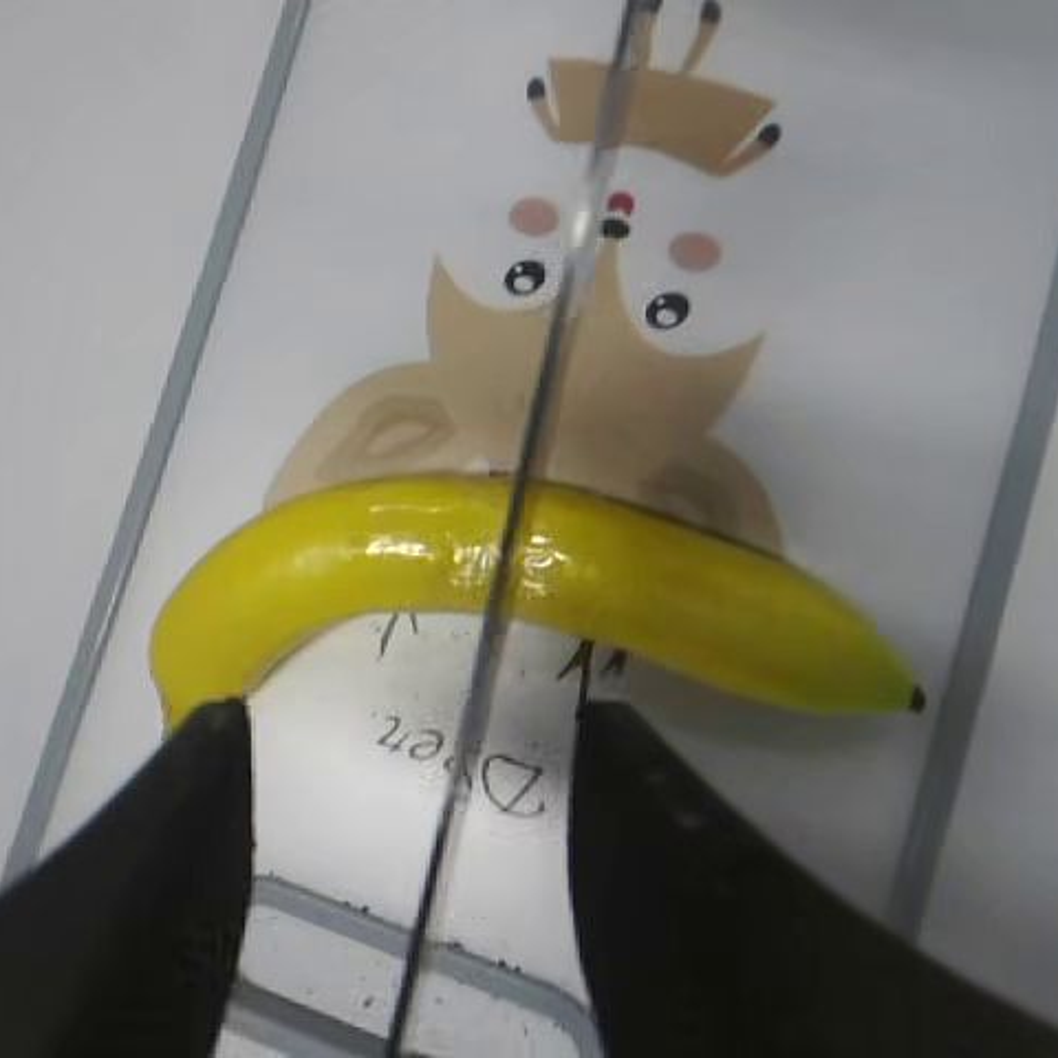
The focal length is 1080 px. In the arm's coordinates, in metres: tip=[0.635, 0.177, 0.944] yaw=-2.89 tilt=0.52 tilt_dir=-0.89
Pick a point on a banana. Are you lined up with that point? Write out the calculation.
Banana: pixel (708, 607)
Where the gripper would land: (540, 692)
Offset right in the image ≈ 0.040 m
Offset up in the image ≈ 0.022 m
Image right, in the arm's axes = (cos(yaw), sin(yaw)) = (cos(-2.89), sin(-2.89)) = (-0.969, -0.249)
Image up, in the arm's axes = (-sin(yaw), cos(yaw)) = (0.249, -0.969)
Move = offset right · image right + offset up · image up = 0.040 · (-0.969, -0.249) + 0.022 · (0.249, -0.969) = (-0.033, -0.031) m
New position = tip + move = (0.635, 0.177) + (-0.033, -0.031) = (0.602, 0.146) m
Length of the move = √((-0.033)² + (-0.031)²) = 0.045 m
Lined up (within 0.02 m)? 0.045 ≥ 0.02, so no
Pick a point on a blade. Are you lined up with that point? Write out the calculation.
Blade: pixel (576, 274)
Where the gripper would land: (540, 692)
Offset right in the image ≈ 0.009 m
Offset up in the image ≈ 0.109 m
Image right, in the arm's axes = (cos(yaw), sin(yaw)) = (cos(-2.89), sin(-2.89)) = (-0.969, -0.249)
Image up, in the arm's axes = (-sin(yaw), cos(yaw)) = (0.249, -0.969)
Move = offset right · image right + offset up · image up = 0.009 · (-0.969, -0.249) + 0.109 · (0.249, -0.969) = (0.018, -0.108) m
New position = tip + move = (0.635, 0.177) + (0.018, -0.108) = (0.653, 0.069) m
Length of the move = √(0.018² + (-0.108)²) = 0.109 m
Lined up (within 0.02 m)? 0.109 ≥ 0.02, so no
